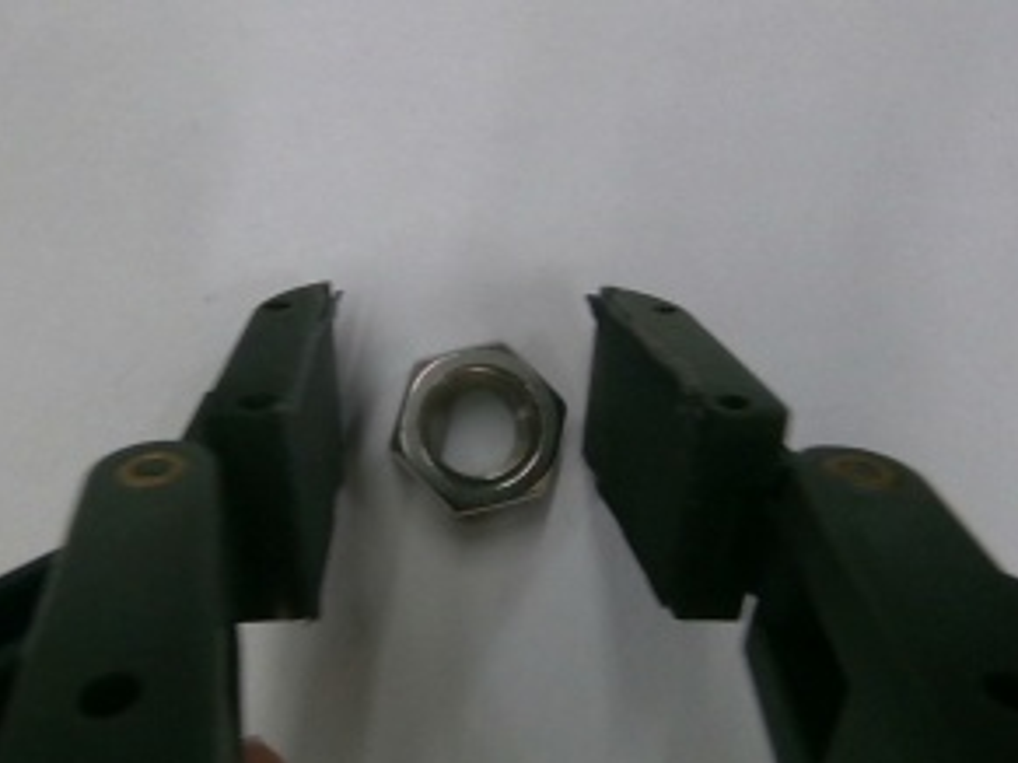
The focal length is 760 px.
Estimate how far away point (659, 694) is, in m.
0.108
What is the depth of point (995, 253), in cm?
11.5
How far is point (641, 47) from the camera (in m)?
0.115
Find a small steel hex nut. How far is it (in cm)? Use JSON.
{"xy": [477, 369], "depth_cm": 9.8}
